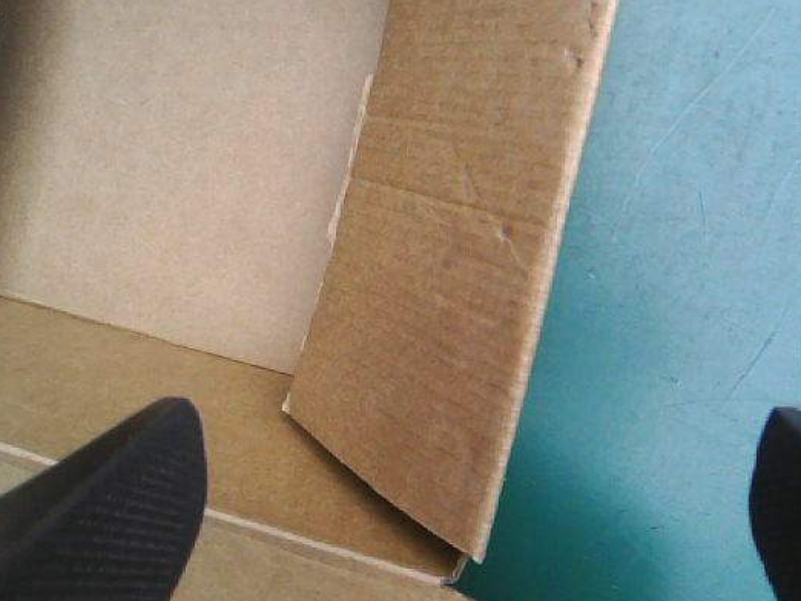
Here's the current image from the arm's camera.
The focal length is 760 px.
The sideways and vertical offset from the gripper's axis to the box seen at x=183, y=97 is 11.6 cm to the left and 2.6 cm up.
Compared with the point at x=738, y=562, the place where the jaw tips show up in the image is higher.
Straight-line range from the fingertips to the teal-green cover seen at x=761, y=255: 19.2 cm.
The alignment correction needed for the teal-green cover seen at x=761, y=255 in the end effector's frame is 10.5 cm to the right and 2.5 cm down.
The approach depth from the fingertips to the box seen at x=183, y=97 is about 20.0 cm.
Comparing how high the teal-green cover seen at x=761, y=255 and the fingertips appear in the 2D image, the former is higher.
